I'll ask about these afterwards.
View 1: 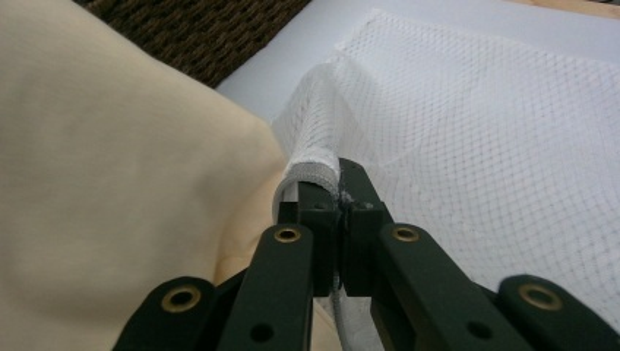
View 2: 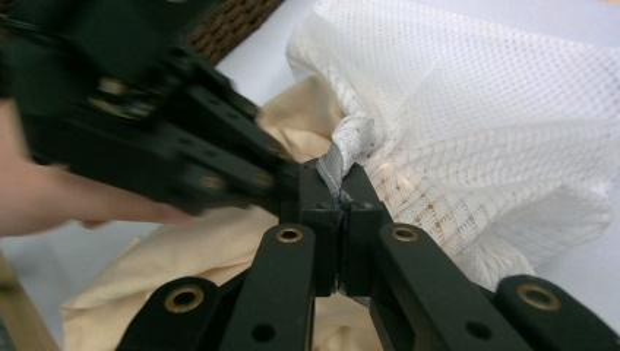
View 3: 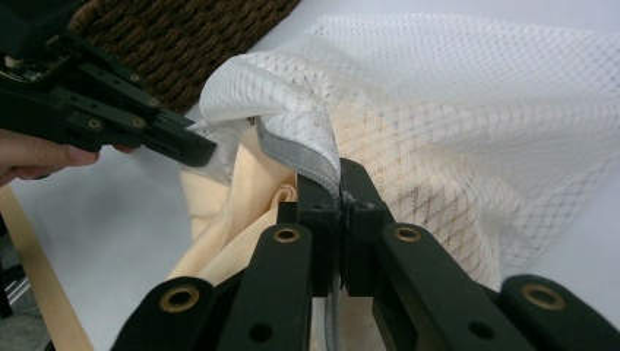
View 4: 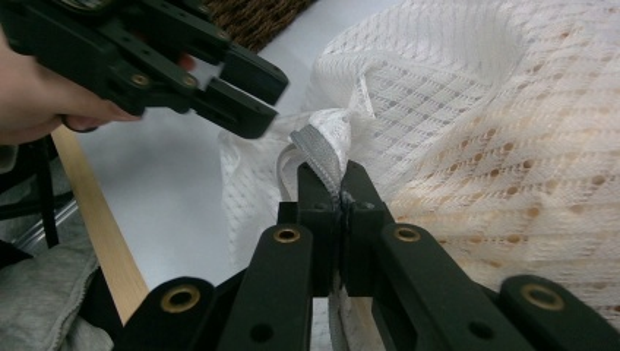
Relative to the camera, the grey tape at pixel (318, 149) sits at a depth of 0.099 meters.
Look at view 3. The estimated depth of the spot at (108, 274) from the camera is 0.265 meters.
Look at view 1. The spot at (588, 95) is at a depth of 0.226 meters.
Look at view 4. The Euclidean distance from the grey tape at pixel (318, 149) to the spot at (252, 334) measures 0.061 meters.
